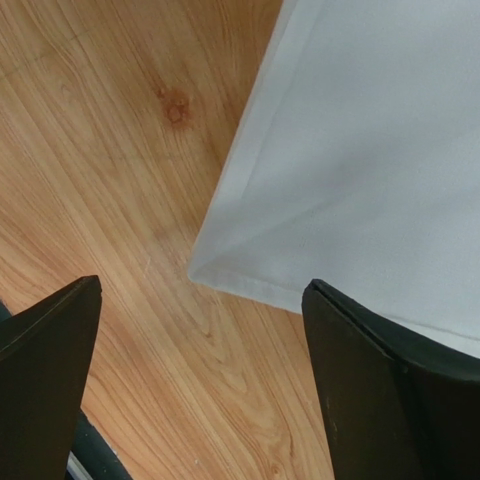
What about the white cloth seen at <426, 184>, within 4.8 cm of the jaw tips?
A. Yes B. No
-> B
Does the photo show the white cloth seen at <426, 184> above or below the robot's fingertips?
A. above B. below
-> A
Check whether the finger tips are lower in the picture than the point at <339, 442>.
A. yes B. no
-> B
